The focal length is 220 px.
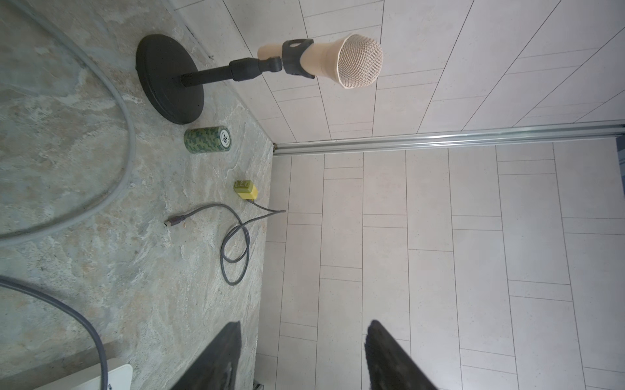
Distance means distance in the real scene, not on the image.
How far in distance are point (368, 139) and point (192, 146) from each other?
0.533 meters

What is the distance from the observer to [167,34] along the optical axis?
1.069ft

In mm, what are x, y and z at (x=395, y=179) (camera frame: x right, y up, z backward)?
(287, 73, -681)

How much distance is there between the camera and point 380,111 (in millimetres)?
582

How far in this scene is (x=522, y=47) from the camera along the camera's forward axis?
38.5 cm

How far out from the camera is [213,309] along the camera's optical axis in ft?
1.413

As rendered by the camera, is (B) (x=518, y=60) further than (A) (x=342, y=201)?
No

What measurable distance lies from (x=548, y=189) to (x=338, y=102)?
24.01 inches

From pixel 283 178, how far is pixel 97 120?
0.550m

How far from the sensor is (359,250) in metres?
0.668

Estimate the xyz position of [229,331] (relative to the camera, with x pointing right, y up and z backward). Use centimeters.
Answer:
(-2.9, -4.7, -8.6)

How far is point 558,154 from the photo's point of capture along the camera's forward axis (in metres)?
0.595

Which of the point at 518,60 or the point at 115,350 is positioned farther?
the point at 518,60

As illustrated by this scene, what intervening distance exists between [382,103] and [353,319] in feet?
1.848

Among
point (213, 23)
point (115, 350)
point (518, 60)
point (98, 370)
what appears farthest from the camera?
point (518, 60)

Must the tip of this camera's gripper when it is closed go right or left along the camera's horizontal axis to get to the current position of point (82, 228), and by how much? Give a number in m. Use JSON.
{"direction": "left", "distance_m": 0.232}

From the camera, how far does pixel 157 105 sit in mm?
301

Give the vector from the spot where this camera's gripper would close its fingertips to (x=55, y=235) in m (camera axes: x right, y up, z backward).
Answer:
(-0.238, 0.024, -0.113)

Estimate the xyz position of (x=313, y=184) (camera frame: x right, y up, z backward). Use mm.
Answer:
(34, 63, -739)

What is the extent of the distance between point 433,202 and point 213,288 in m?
0.624

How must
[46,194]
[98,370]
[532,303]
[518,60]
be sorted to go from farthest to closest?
[532,303] → [518,60] → [98,370] → [46,194]

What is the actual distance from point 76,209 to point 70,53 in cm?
14.7

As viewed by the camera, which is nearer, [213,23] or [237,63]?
[237,63]

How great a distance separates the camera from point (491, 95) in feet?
1.621

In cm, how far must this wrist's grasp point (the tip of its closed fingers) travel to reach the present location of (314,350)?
65.5

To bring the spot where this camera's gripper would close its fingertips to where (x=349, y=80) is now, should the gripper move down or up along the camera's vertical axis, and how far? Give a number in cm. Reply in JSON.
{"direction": "up", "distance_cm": 17.9}

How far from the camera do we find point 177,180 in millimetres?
346
